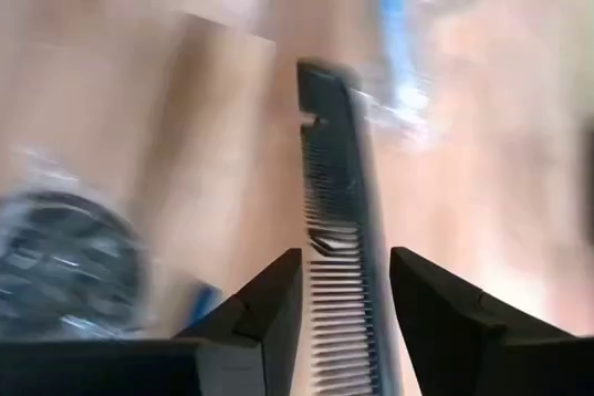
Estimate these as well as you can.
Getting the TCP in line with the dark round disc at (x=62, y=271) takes 104 mm to the left and 14 mm down.
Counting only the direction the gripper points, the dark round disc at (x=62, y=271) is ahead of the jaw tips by 15 mm.
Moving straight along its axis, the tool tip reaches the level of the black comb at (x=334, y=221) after 61 mm.
